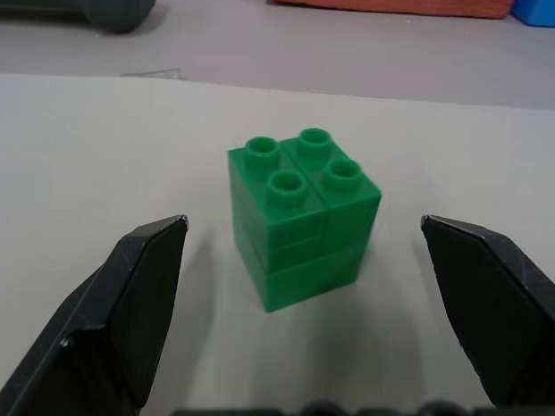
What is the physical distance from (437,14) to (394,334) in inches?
13.58

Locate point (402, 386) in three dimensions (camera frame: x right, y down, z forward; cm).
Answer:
(3.3, 4.7, 9.2)

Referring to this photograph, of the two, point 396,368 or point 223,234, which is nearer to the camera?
point 396,368

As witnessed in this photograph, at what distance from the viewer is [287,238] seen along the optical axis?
0.288ft

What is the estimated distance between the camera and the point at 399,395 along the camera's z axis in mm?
90

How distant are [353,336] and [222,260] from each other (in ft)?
0.162

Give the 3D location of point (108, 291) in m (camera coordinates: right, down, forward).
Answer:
(-0.030, 0.015, 0.062)

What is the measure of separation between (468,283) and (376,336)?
0.034m

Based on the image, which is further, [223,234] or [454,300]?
[223,234]

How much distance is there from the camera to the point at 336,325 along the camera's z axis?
105 mm

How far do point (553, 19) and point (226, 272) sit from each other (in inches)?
15.18

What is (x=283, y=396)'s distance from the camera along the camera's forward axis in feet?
0.298

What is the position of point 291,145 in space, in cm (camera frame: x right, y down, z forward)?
(0.4, -1.9, 10.6)

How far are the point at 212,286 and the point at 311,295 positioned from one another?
0.032 meters

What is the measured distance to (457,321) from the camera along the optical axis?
0.275 feet

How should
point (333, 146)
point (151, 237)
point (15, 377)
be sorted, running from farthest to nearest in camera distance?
1. point (333, 146)
2. point (151, 237)
3. point (15, 377)

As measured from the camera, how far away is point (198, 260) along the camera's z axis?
0.399ft

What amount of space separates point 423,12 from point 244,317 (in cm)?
34.8

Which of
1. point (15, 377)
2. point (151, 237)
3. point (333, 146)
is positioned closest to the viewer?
point (15, 377)

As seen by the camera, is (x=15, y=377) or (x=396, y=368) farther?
(x=396, y=368)

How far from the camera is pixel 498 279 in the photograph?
0.227 feet

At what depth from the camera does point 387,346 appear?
10.0cm

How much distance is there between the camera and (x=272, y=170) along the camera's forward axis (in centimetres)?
9.6
